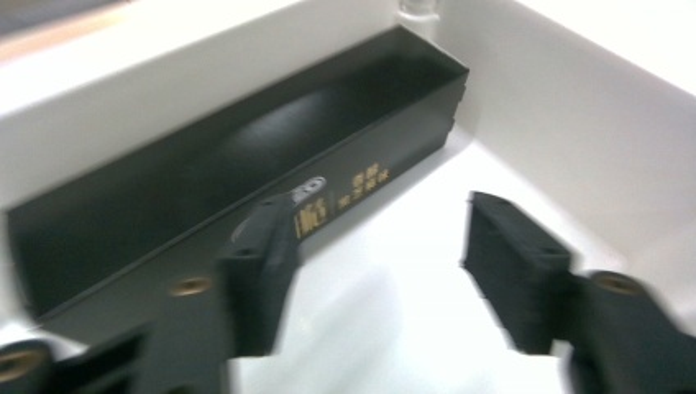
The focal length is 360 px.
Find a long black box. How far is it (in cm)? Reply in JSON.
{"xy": [334, 128], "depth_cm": 14.1}
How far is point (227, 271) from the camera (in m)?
0.070
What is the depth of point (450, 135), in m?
0.209
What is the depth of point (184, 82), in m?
0.142
